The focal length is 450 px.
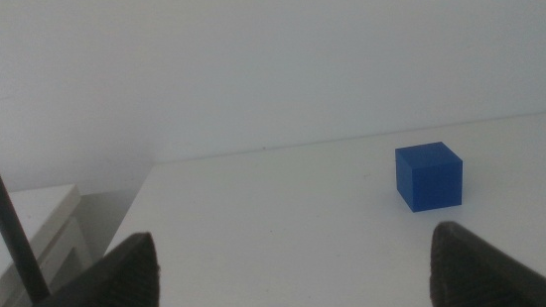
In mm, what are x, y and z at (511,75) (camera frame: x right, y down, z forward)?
(320, -105, 597)

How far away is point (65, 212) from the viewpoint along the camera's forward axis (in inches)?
22.08

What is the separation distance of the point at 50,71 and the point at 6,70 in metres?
0.054

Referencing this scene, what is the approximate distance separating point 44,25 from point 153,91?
150mm

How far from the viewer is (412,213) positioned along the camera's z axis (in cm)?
43.9

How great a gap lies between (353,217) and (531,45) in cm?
35.6

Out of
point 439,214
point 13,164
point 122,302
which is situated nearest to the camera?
point 122,302

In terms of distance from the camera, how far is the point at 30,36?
1.850 feet

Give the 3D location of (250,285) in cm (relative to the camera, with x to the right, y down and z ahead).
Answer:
(-1.9, 11.0, 37.8)

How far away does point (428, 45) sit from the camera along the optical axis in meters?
0.578

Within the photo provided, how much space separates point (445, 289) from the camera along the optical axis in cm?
10.9

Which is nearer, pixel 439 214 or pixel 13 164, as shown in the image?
pixel 439 214

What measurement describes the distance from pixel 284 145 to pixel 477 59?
279 mm

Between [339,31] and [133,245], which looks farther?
[339,31]

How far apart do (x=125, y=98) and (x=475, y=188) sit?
43.9cm

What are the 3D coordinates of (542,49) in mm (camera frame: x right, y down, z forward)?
(354, -138, 584)

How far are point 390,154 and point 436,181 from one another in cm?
14.1

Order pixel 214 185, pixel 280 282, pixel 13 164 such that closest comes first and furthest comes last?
pixel 280 282 → pixel 214 185 → pixel 13 164

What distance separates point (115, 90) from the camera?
0.594 meters

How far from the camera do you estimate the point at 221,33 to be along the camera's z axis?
1.855 feet

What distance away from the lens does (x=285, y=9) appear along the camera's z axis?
0.555 meters

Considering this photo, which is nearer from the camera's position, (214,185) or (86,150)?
(214,185)

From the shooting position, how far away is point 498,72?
59.5 centimetres
